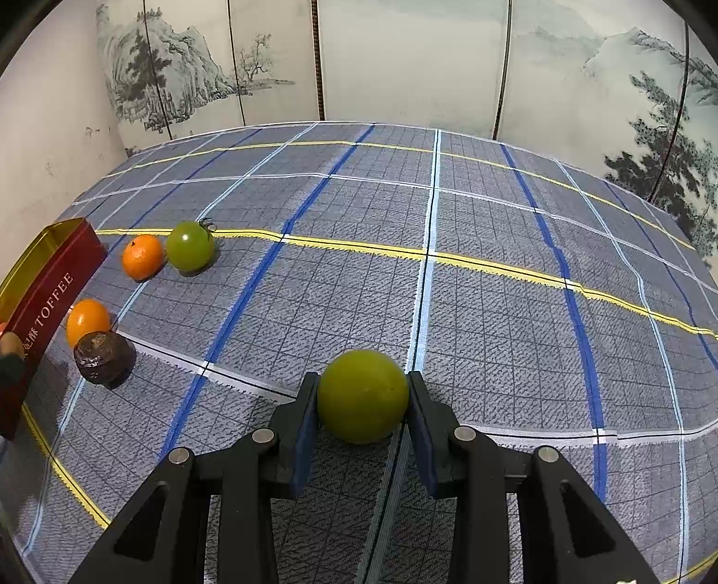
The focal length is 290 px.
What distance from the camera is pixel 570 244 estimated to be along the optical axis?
19.8 cm

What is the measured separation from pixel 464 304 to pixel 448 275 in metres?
0.024

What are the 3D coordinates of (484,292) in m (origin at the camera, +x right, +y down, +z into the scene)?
(0.077, -0.001, 0.163)

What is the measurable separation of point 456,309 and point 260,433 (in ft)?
0.397

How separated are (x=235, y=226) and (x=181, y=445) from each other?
173 mm

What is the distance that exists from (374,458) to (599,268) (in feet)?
0.756

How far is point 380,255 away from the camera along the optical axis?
18.6cm

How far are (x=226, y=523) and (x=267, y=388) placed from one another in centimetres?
8.6

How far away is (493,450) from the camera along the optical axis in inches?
2.53

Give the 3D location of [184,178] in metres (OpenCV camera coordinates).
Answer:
(-0.238, -0.159, 0.318)

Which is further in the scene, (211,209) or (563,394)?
(211,209)

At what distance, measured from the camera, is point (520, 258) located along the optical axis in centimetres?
18.4

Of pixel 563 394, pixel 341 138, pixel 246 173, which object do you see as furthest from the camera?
pixel 341 138

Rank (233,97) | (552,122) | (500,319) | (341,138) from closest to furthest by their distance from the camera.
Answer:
1. (500,319)
2. (341,138)
3. (552,122)
4. (233,97)

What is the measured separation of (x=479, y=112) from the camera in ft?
1.977

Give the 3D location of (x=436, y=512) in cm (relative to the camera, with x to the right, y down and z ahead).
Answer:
(3.1, 8.6, 8.5)

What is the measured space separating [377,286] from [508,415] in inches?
3.98

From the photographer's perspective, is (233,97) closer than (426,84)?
No

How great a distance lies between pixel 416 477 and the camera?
9.6cm

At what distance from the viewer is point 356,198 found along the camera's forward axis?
239mm

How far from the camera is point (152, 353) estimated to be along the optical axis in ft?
0.450

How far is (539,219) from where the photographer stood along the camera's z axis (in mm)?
223
